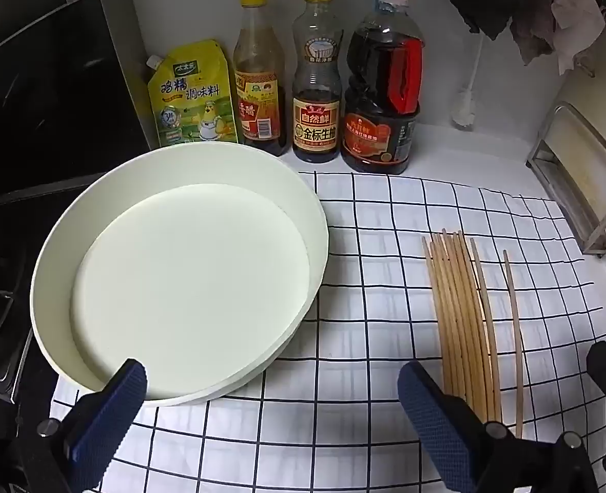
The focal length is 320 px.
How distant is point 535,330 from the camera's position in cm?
28.7

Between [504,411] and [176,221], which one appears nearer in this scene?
[504,411]

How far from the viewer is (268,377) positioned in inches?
10.20

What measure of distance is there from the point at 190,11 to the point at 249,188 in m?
0.276

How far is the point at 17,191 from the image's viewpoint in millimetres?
430

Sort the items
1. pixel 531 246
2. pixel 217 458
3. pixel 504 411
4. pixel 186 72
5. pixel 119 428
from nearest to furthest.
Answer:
pixel 119 428 → pixel 217 458 → pixel 504 411 → pixel 531 246 → pixel 186 72

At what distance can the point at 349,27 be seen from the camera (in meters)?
0.339

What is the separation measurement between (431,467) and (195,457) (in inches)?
8.07

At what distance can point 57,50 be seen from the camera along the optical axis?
256mm

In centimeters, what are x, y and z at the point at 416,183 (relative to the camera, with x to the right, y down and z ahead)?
(15.0, -8.4, 39.1)

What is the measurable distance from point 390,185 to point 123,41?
15.73 inches

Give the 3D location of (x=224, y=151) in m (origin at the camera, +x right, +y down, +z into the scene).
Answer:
(-0.088, -0.110, 0.341)

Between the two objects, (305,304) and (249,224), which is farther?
(249,224)

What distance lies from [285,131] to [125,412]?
16.38 inches

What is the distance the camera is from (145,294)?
281 millimetres

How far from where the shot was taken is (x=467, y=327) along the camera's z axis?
288mm

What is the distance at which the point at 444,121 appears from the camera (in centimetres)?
46.0
